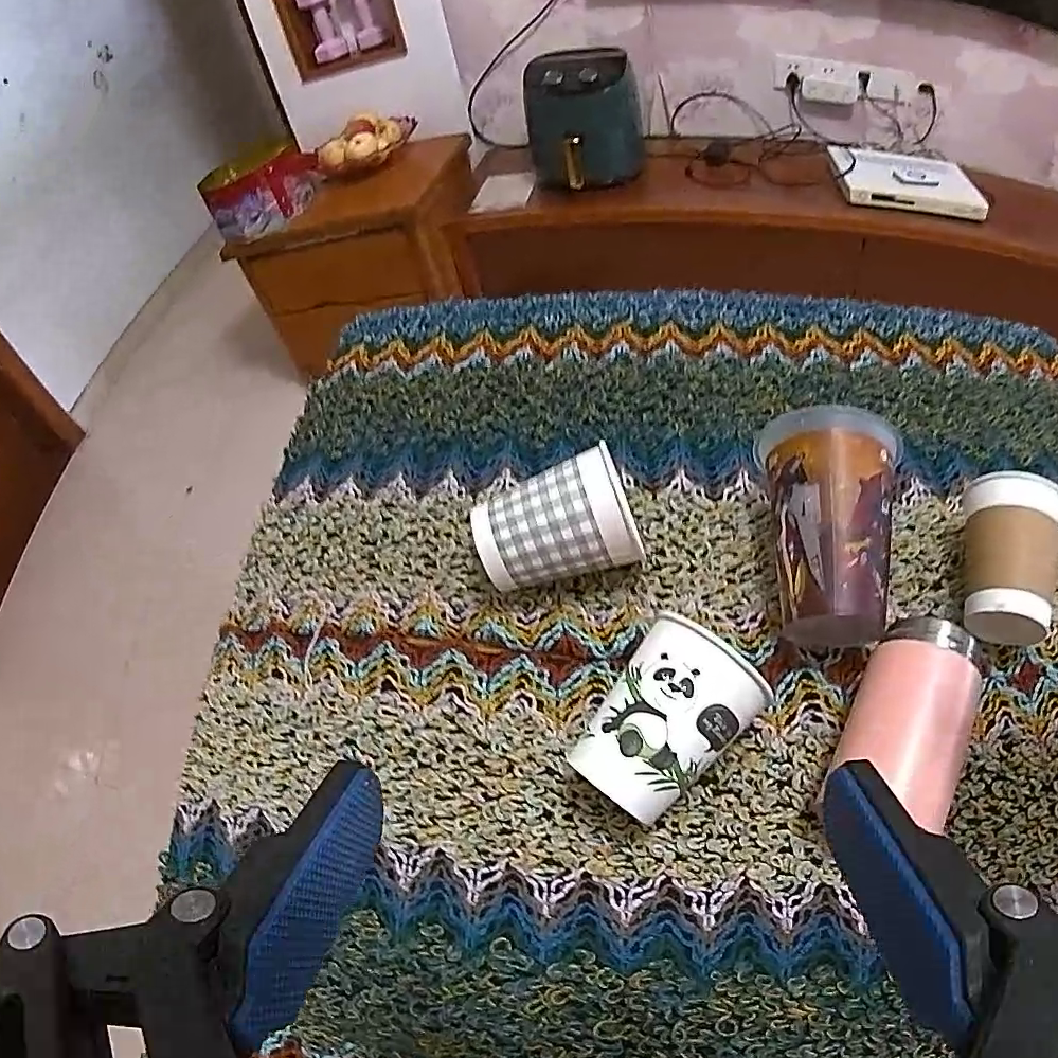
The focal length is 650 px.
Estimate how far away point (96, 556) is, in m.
1.35
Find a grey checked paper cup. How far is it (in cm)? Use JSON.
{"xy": [568, 521], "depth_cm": 34.2}
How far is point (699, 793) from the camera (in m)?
0.32
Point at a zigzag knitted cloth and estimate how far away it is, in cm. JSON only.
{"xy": [561, 1008], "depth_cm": 27.9}
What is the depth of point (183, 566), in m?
1.29
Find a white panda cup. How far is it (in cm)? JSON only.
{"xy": [685, 693], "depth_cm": 28.4}
